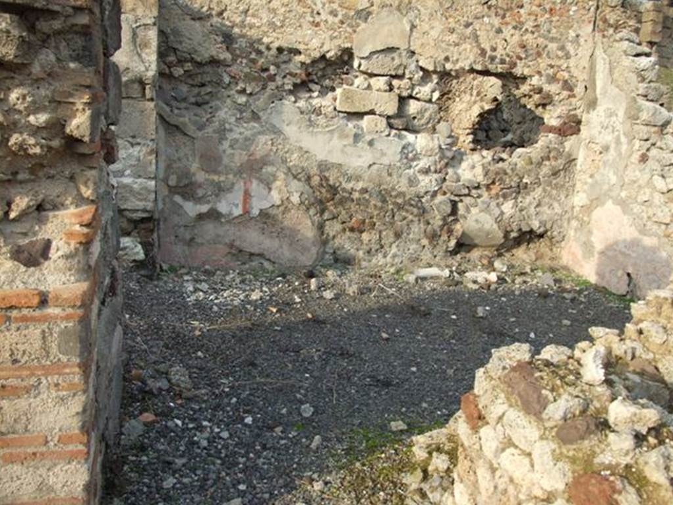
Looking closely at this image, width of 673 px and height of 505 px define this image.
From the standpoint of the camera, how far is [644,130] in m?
5.17

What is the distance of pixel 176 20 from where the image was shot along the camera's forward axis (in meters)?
5.11

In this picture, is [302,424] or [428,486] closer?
[428,486]

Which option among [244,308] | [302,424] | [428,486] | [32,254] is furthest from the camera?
[244,308]

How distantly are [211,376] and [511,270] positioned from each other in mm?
3247

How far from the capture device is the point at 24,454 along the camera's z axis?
2038mm

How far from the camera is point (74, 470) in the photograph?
6.78ft

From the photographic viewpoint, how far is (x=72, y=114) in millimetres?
2036

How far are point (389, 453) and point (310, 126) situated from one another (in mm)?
3296

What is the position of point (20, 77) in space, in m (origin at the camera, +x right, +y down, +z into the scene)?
(-0.95, -0.53, 1.96)

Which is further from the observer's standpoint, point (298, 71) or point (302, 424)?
point (298, 71)

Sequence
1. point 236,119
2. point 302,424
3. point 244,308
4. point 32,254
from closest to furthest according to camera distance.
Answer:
point 32,254
point 302,424
point 244,308
point 236,119

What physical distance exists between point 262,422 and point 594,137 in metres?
4.15

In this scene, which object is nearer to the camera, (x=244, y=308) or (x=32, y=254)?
(x=32, y=254)

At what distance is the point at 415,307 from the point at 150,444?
95.2 inches

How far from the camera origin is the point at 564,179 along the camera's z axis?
6.00 m

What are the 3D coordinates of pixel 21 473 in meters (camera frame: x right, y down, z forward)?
(-0.99, 0.69, 2.04)

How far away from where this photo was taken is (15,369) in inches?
79.0

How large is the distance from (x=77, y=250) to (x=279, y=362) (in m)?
1.83

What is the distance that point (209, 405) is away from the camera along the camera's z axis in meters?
3.19

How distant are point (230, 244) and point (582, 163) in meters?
3.25

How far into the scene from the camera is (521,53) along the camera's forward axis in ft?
18.8

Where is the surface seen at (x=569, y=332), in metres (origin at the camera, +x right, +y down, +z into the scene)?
(1.63, 0.56, 4.54)
